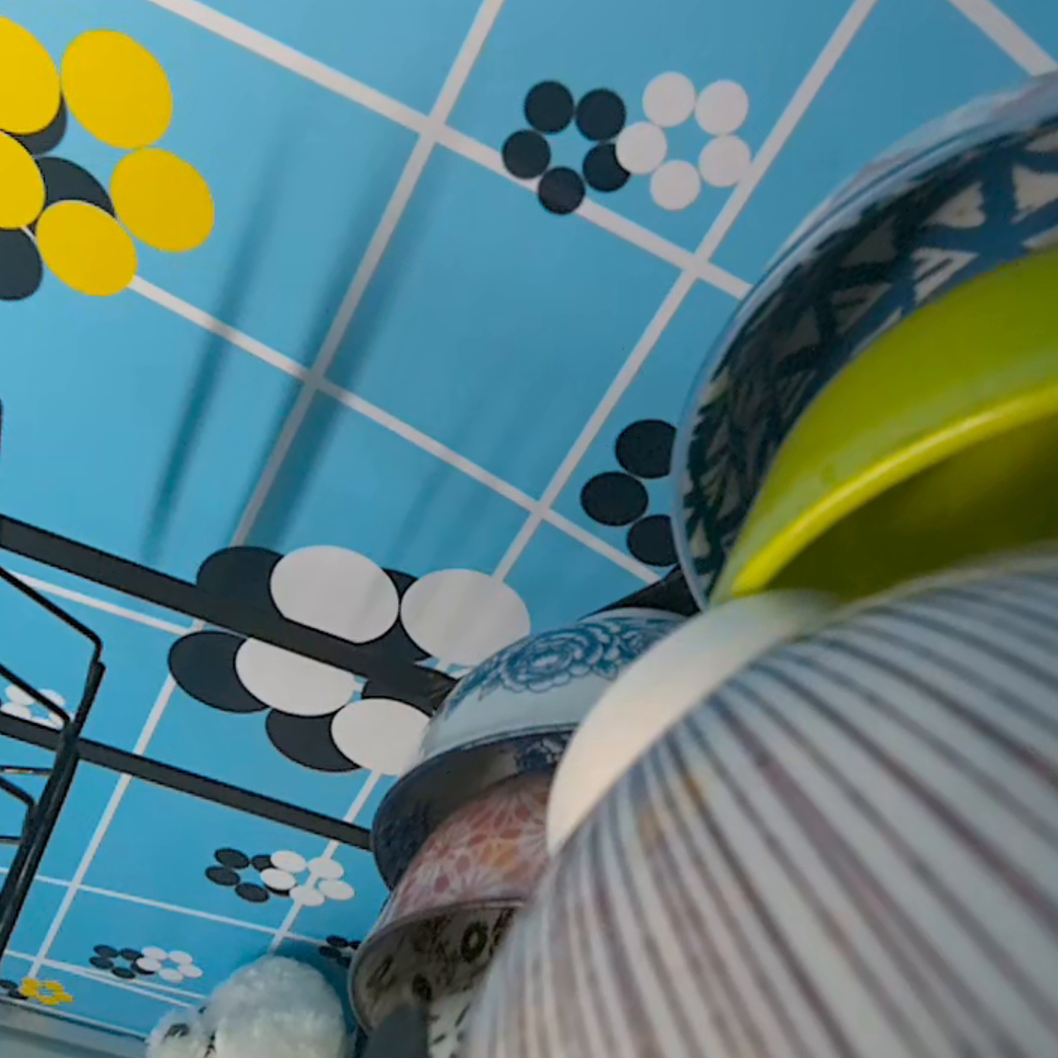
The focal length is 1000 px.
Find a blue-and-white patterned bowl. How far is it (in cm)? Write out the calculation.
Pixel: (498, 734)
Edge pixels: (378, 869), (607, 610)
Size in the image = sqrt((607 - 378)^2 + (869 - 610)^2) = 346 px
Physical size ≈ 7.1 cm
Depth = focal length * physical size / size in the image = 1000 * 7.1 / 346 = 20.5 cm
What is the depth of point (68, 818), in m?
0.570
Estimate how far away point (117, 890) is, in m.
0.619
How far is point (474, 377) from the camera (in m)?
0.348
